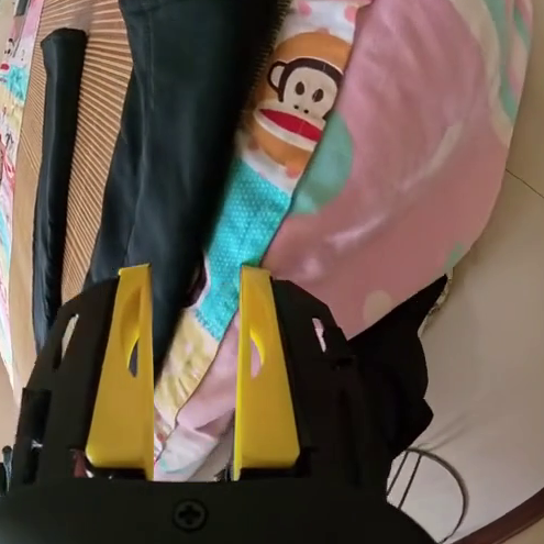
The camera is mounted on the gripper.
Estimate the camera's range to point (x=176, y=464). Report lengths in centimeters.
27.6 cm
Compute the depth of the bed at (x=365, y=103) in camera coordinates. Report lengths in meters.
0.132 m
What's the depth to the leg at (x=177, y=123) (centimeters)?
15.6 cm
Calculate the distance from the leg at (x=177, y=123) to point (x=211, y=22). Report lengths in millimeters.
59 mm
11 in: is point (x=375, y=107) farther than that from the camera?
nope
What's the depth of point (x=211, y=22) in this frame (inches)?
4.8 in
